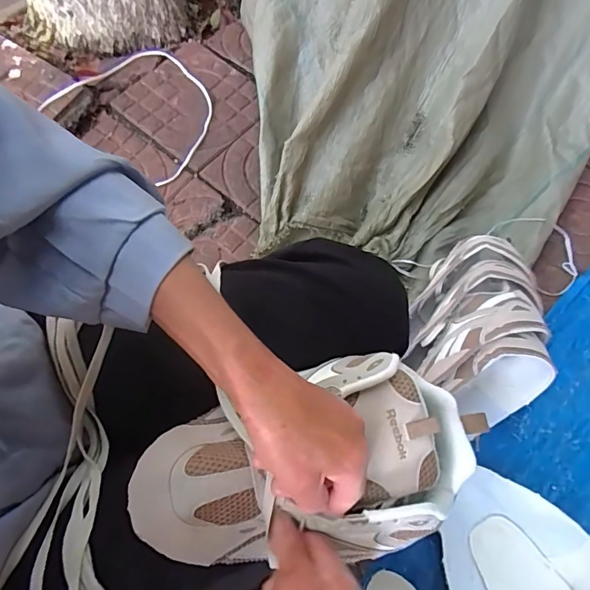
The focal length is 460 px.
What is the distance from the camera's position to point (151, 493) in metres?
0.301

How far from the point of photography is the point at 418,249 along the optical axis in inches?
30.80

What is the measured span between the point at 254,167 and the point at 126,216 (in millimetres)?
676

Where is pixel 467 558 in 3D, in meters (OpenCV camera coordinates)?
(0.221, 0.338, 0.589)

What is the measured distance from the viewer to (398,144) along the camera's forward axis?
2.659 feet

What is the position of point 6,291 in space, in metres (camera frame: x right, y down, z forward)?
(-0.187, -0.002, 0.298)

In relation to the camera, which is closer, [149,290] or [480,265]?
[149,290]

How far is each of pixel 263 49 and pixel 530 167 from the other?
52.2cm

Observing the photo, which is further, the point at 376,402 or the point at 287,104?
the point at 287,104

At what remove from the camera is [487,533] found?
1.993ft

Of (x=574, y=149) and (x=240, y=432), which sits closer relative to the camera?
(x=240, y=432)

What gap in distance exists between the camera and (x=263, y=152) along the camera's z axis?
81.3 cm

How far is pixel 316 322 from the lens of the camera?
0.379m

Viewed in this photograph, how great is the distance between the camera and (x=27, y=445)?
32.9cm

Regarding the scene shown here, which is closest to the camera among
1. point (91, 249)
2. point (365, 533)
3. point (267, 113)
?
point (91, 249)

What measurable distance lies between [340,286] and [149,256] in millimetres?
164

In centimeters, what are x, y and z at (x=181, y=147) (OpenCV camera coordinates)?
(-22.0, -28.6, 88.9)

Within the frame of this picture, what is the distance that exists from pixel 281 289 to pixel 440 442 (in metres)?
0.176

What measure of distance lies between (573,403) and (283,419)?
0.624 metres

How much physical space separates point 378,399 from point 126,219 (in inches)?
8.17

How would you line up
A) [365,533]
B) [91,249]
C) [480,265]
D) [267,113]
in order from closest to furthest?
[91,249] → [365,533] → [480,265] → [267,113]

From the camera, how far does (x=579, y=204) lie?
0.874 m

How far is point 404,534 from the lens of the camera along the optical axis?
0.325 metres
